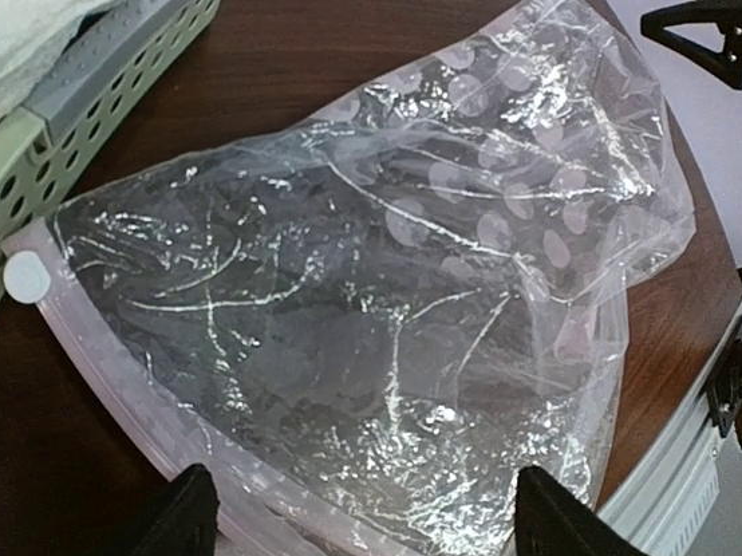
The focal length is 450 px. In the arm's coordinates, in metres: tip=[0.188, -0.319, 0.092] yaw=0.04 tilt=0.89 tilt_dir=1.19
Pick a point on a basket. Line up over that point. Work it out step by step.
Basket: pixel (38, 129)
Where the gripper would land: (271, 461)
Error right in the image ≈ -0.086 m
Error up in the image ≈ 0.076 m
Image right, in the arm's axes = (cos(yaw), sin(yaw)) = (cos(0.04), sin(0.04)) = (0.999, 0.040)
Image up, in the arm's axes = (-sin(yaw), cos(yaw)) = (-0.040, 0.999)
Move = error right × image right + error up × image up = -0.086 × (0.999, 0.040) + 0.076 × (-0.040, 0.999) = (-0.089, 0.072) m
New position = tip + move = (0.188, -0.319) + (-0.089, 0.072) = (0.099, -0.247) m
Length of the move = √((-0.089)² + 0.072²) = 0.114 m
Lined up already (within 0.02 m)? 0.114 ≥ 0.02, so no
